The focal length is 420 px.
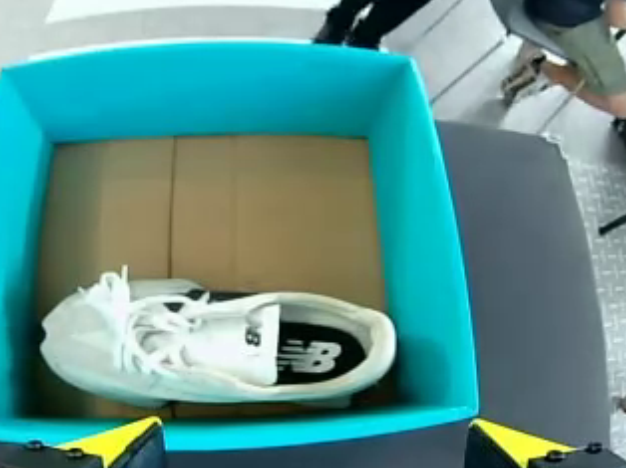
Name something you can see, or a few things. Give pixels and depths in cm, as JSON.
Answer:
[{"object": "shoebox", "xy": [210, 94], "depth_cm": 37.2}, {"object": "box", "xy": [274, 224], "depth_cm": 41.3}]

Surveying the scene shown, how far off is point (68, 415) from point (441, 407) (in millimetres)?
327

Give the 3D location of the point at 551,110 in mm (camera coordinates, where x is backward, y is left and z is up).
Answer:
(-1717, -1125, 616)

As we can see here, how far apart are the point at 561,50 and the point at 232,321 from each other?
144.5cm

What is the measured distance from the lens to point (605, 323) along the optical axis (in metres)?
1.36

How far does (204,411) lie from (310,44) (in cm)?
33.3

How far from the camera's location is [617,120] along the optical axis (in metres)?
1.80

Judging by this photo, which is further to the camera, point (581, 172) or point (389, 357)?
point (581, 172)

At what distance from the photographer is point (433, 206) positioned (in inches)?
12.49

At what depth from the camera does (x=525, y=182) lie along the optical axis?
0.51 metres

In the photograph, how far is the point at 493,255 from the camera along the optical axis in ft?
1.50

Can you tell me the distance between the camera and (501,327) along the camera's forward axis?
1.409 feet

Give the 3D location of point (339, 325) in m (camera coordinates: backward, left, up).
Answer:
(-0.331, -0.022, -0.073)

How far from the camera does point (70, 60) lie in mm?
293

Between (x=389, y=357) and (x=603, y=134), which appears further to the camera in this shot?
(x=603, y=134)

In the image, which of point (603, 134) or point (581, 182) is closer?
point (581, 182)

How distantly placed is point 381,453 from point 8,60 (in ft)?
6.34

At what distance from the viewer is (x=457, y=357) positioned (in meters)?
0.28
